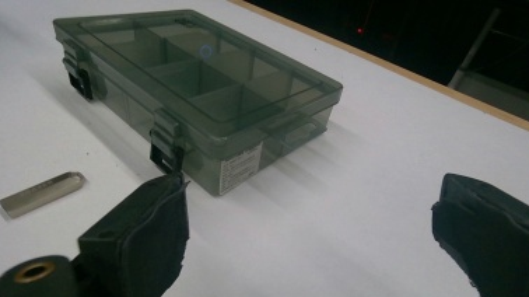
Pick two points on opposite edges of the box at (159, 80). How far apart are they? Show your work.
Physical size ≈ 20.7 cm
Opposite edges: (55, 28), (294, 148)
Apparent size = √((294 − 55)² + (148 − 28)²) = 267 px
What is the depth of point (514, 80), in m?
1.520
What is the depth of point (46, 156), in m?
0.192
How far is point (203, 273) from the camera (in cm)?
15.2
